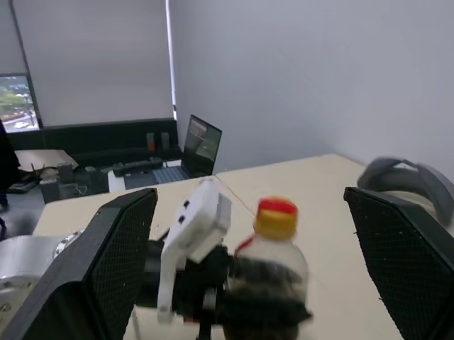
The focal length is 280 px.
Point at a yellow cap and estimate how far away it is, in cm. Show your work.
Location: (277, 219)
Endpoints: (272, 238), (281, 197)
Size in the image = √((281 - 272)² + (238 - 197)²) = 42 px
True size ≈ 3.1 cm
Depth = focal length × true size / size in the image = 280 × 3.1 / 42 = 20.7 cm
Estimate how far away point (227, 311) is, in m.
0.209
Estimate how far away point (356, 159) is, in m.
0.780
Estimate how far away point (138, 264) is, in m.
0.082
